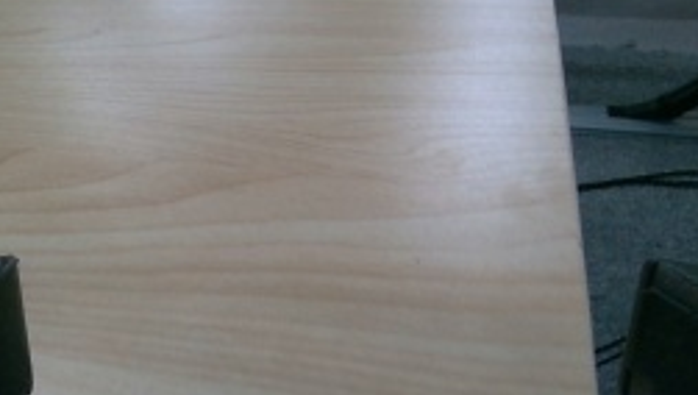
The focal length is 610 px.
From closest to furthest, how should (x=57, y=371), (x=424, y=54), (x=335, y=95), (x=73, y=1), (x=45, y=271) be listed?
(x=57, y=371) → (x=45, y=271) → (x=335, y=95) → (x=424, y=54) → (x=73, y=1)

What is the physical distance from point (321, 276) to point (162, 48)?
0.163 metres

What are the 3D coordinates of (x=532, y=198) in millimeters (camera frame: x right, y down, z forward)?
(57, 1, 199)

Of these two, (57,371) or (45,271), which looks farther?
(45,271)

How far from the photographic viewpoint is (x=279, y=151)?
0.220 meters

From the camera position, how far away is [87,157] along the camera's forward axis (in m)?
0.219

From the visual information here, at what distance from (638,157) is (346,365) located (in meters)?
1.205

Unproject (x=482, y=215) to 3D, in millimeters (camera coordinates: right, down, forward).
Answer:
(40, 6, 193)

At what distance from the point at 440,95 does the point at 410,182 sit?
0.176ft

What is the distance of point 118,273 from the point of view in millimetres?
175

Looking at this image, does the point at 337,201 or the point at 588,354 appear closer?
the point at 588,354

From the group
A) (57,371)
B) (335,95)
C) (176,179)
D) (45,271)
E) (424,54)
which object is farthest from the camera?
(424,54)

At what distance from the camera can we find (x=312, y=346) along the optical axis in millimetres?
156

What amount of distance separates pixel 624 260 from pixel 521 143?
0.896 meters

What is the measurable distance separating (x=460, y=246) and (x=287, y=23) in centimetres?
16.0

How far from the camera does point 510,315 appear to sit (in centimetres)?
16.4

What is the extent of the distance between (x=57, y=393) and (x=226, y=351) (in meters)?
0.045

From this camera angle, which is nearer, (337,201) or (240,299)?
(240,299)

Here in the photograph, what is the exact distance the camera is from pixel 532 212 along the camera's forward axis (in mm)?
194

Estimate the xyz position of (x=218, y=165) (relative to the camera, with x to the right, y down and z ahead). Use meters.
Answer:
(-0.047, -0.011, 0.214)

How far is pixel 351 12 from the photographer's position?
30.2cm

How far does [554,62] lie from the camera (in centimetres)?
26.0

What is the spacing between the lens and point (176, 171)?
0.212 meters
